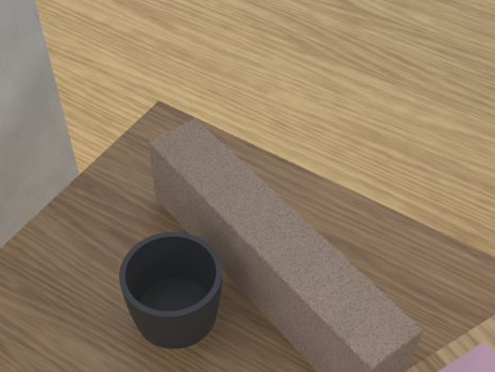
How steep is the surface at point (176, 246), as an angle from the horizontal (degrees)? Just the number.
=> 87
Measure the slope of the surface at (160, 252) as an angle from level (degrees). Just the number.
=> 86
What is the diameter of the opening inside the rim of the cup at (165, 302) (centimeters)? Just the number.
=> 5.2
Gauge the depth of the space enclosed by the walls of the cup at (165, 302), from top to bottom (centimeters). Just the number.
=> 3.9
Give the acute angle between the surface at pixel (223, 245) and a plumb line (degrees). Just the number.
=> 0
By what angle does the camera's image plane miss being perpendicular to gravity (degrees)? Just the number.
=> 42
